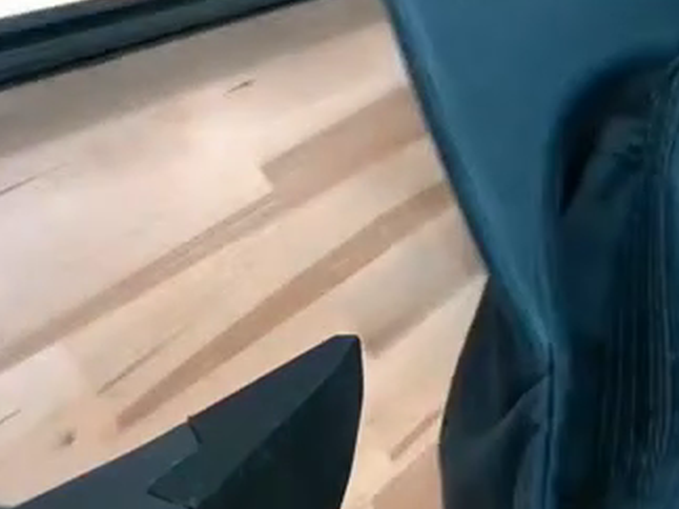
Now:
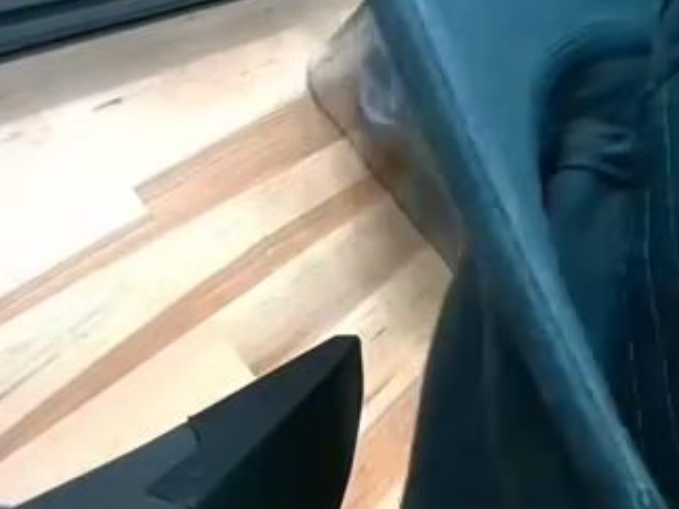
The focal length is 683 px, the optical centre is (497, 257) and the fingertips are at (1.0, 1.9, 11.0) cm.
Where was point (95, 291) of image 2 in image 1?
[227, 262]
